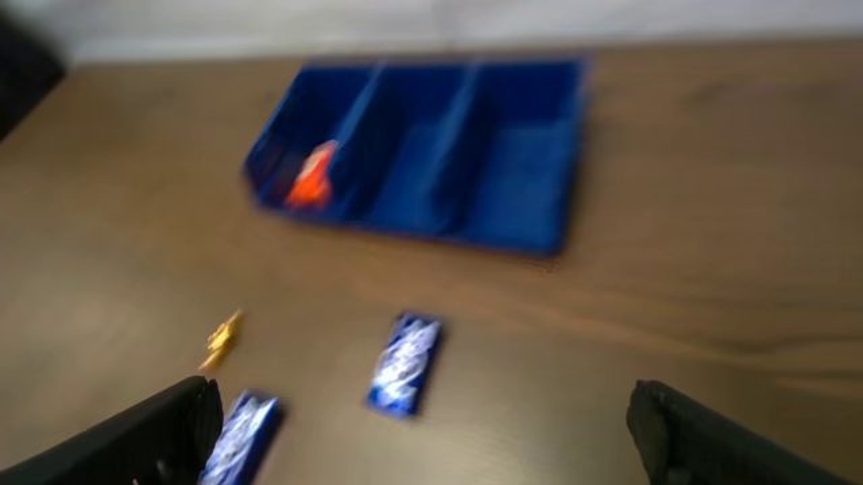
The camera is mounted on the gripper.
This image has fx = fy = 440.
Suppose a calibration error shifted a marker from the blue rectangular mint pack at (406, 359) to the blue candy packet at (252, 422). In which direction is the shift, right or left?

Left.

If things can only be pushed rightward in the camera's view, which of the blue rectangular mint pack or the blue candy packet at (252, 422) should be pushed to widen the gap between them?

The blue rectangular mint pack.

